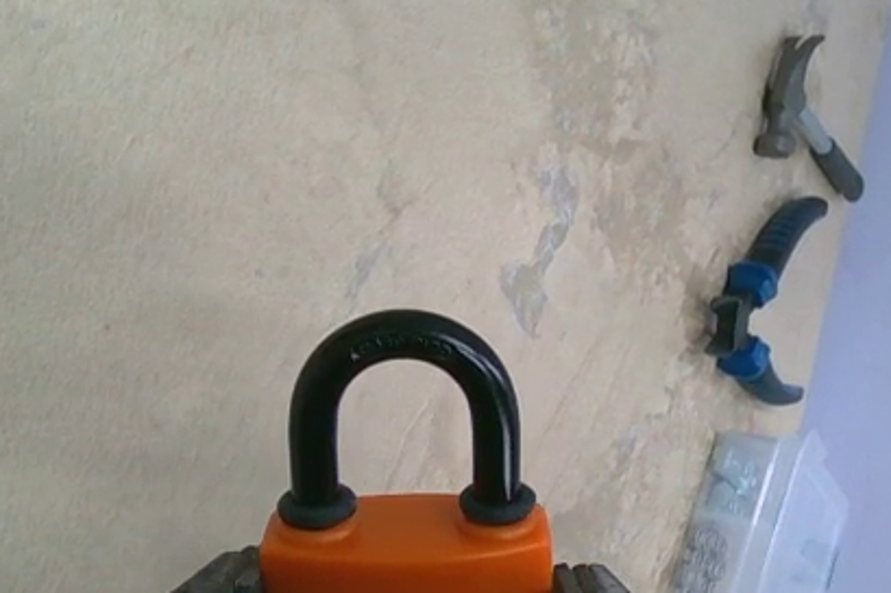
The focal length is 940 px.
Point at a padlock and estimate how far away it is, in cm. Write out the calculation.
Pixel: (404, 576)
Opposite edges: (260, 556), (551, 546)
Size in the image = √((551 - 260)² + (556 - 546)²) = 291 px
Actual size ≈ 4.0 cm
Depth = focal length × actual size / size in the image = 940 × 4.0 / 291 = 12.9 cm
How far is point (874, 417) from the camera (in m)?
0.62
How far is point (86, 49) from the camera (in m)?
0.18
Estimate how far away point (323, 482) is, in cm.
13.1
